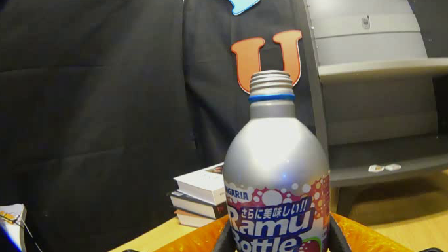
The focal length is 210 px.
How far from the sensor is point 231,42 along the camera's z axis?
87.6cm

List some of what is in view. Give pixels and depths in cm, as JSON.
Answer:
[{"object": "grey cabinet", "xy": [394, 64], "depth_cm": 22.4}, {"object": "silver bottle", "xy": [276, 187], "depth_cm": 9.1}]

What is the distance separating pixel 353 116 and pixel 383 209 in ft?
0.957

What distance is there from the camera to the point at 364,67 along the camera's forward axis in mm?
250

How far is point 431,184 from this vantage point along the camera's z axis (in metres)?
0.299

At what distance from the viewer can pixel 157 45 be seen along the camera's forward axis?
33.92 inches

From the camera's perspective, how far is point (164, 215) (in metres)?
0.817

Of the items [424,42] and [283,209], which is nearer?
[283,209]

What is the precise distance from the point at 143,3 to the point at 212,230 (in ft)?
3.546

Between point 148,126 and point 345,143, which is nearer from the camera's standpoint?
point 345,143

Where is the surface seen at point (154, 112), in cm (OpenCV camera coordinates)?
(-29.7, -5.9, 84.9)

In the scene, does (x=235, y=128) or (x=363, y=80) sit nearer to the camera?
(x=363, y=80)

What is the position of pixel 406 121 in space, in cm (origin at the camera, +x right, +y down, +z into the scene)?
(47.9, -1.1, 40.2)

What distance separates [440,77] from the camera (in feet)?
0.988

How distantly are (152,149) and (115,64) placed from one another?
42.6 cm

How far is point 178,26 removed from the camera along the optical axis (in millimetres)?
924

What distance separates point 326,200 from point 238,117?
766 millimetres

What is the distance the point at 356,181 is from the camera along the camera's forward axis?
0.866 feet
